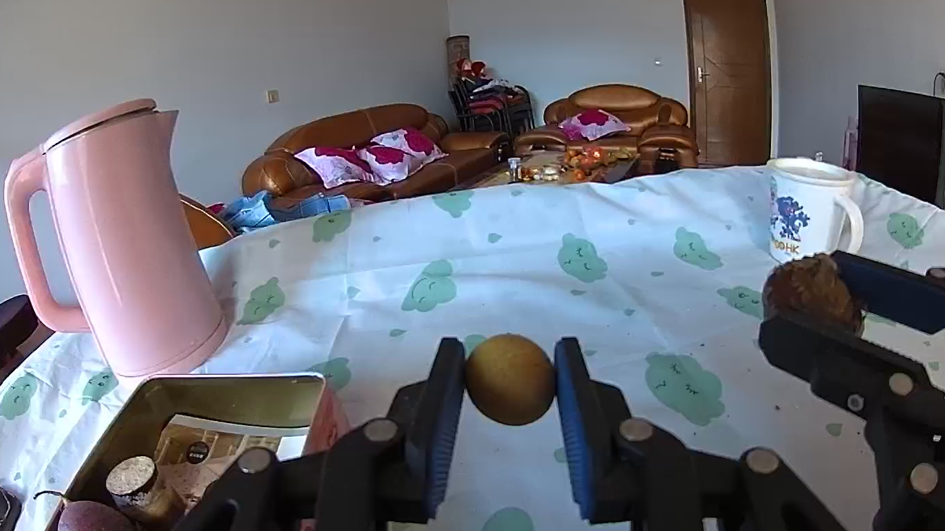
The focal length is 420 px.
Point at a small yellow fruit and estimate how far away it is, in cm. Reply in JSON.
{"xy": [511, 380], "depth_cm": 10.6}
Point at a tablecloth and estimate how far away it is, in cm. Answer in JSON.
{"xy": [590, 214], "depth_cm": 43.0}
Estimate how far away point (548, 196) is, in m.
0.439
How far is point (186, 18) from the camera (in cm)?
171.0
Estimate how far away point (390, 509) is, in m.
0.065
